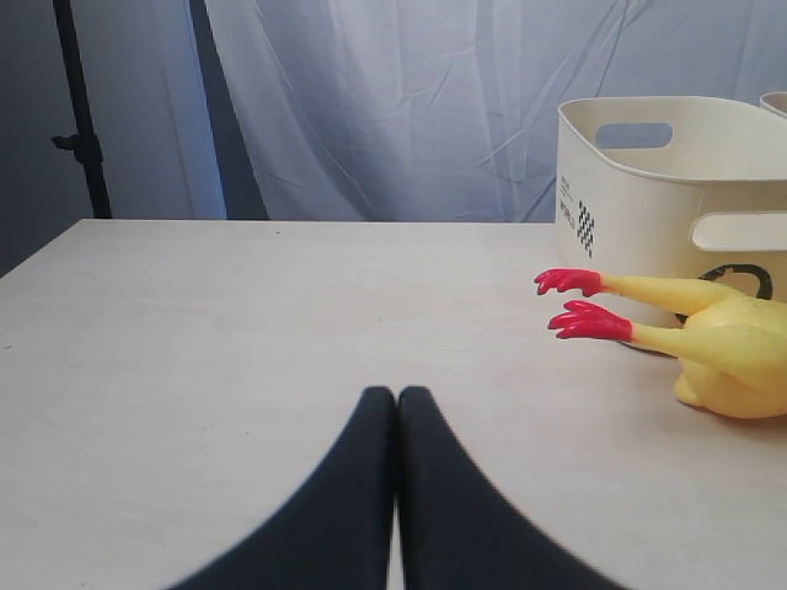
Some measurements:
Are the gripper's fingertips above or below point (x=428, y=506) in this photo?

Above

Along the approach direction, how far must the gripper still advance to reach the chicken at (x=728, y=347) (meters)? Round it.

0.21 m

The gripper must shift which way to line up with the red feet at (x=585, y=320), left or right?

Right

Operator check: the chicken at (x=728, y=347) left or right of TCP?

Right

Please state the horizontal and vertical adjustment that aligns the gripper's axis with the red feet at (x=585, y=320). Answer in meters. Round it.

0.11 m right, 0.08 m down

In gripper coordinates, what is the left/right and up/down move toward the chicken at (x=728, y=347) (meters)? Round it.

0.19 m right, 0.09 m down

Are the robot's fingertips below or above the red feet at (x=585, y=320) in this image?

Below

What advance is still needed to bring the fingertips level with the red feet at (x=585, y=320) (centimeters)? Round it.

22 cm

